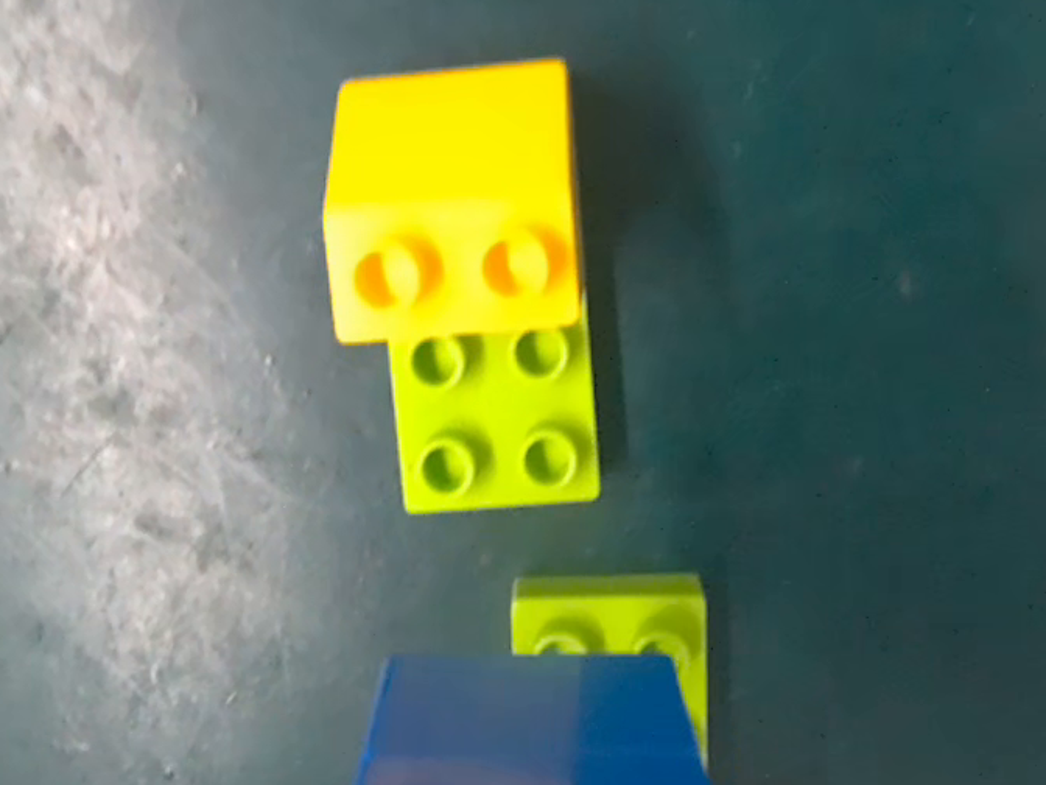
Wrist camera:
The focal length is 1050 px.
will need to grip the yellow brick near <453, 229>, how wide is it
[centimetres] About 3.2 cm, judging by the image.
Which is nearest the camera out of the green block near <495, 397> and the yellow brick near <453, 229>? I'd say the yellow brick.
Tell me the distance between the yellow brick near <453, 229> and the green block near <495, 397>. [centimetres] It's about 3.5 cm.
